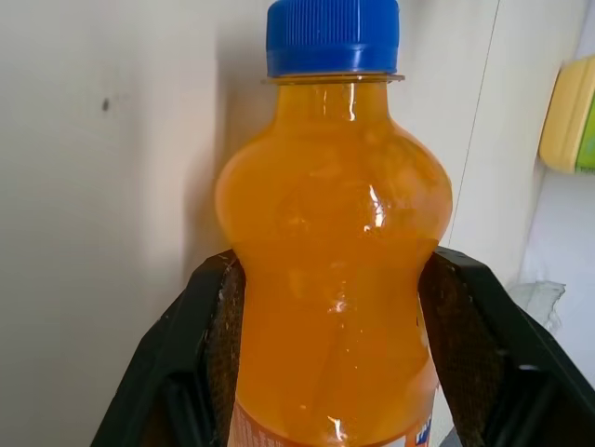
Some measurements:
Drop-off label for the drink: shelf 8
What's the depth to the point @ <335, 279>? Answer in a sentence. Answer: I'd say 3.2 inches.
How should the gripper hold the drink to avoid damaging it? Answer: Grip it firmly but gently around the body, without squeezing hard enough to crush it.
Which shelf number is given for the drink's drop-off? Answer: Shelf 8
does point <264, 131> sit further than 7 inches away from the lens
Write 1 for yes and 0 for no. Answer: 0
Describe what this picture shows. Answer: A close-up of a bottle of orange liquid with a blue cap between two dark gripper fingers, with a pale surface behind it and part of a yellow and green object at the right edge.
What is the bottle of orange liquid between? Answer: It is between the two dark gripper fingers.
